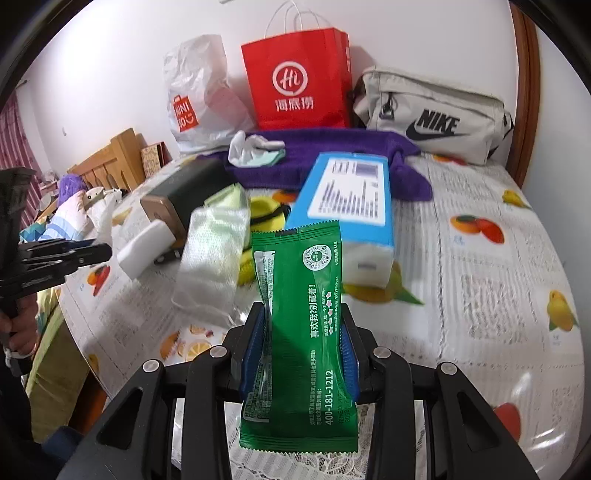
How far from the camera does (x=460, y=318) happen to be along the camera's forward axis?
0.155 metres

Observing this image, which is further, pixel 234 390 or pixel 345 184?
pixel 345 184

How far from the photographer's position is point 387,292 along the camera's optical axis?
18.8 cm

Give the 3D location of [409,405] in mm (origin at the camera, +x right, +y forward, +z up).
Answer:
(32, 51, -46)

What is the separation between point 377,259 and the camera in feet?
0.550

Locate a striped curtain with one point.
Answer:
(19, 155)

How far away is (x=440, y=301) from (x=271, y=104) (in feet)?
1.737

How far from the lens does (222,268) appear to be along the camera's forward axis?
193 mm

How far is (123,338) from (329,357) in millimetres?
219

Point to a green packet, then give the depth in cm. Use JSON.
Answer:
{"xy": [303, 318], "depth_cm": 10.7}

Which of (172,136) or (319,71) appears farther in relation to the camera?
(172,136)

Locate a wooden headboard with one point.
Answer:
[115, 155]

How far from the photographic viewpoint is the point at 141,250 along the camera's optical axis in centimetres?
23.1

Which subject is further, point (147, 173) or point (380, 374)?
point (147, 173)

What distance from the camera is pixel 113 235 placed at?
323mm

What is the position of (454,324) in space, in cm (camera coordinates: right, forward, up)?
(12.9, 15.2, -6.2)

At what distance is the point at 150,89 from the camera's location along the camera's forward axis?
59.2 cm

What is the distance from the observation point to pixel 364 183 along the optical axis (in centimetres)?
20.9

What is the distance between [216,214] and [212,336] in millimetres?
116

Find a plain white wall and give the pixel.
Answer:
(111,74)

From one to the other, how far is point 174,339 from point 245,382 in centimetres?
15.0
